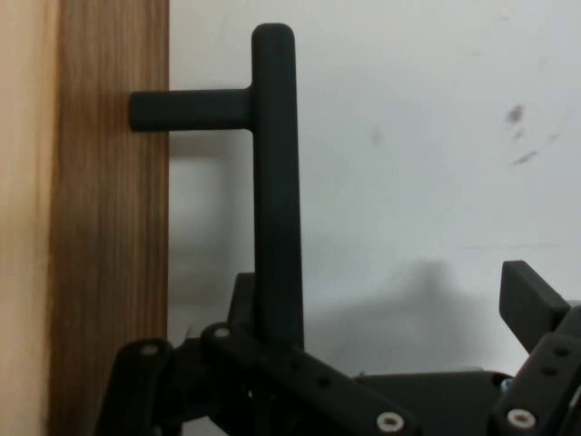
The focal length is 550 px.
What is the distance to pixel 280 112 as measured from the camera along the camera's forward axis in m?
0.16

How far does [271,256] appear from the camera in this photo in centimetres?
15.3

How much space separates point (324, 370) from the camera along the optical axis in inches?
4.41

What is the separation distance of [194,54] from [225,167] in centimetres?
5.4

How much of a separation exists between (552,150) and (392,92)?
73 millimetres

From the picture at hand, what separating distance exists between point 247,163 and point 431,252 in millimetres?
88

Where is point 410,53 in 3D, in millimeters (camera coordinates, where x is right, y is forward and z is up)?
(54, 248, 74)

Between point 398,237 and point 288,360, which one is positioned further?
point 398,237

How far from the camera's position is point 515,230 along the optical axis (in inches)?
9.21

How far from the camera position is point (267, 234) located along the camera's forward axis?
0.15 metres

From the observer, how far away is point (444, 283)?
231mm

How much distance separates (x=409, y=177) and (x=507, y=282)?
72 millimetres

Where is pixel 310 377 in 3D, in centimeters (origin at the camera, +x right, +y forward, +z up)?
(0.4, 11.0, -3.2)

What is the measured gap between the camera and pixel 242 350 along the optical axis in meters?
0.12

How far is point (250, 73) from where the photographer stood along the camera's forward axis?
247 mm

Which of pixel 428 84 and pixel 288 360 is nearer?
pixel 288 360

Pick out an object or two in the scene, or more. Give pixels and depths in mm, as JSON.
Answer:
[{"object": "handle bar", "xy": [275, 182], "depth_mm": 159}]

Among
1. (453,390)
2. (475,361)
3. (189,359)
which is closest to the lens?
(453,390)
